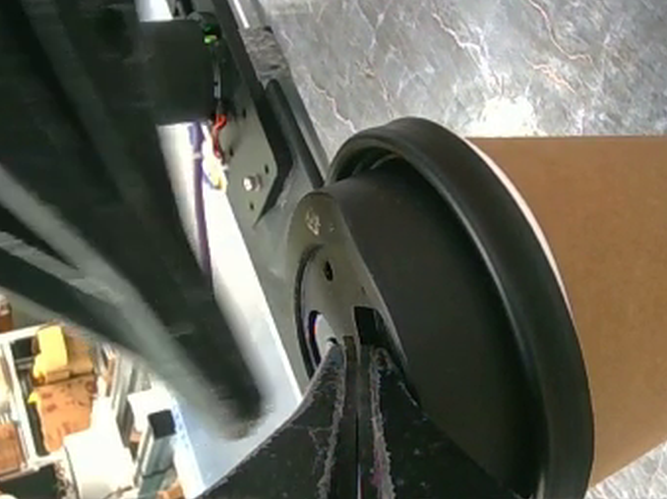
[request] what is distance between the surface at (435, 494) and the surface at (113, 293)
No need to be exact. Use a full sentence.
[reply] distance from the surface at (435, 494) to the surface at (113, 293) is roughly 8 centimeters
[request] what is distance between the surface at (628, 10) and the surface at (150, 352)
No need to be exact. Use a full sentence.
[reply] distance from the surface at (628, 10) to the surface at (150, 352) is roughly 15 centimeters
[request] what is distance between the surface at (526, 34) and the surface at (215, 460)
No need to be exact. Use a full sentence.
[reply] distance from the surface at (526, 34) to the surface at (215, 460) is roughly 56 centimeters
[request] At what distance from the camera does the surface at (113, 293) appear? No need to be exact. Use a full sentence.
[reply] Relative to the camera, the surface at (113, 293) sits at a depth of 15 centimeters.
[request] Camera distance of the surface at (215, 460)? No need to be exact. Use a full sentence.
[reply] The depth at the surface at (215, 460) is 71 centimeters.
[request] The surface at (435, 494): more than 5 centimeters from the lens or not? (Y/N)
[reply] Y
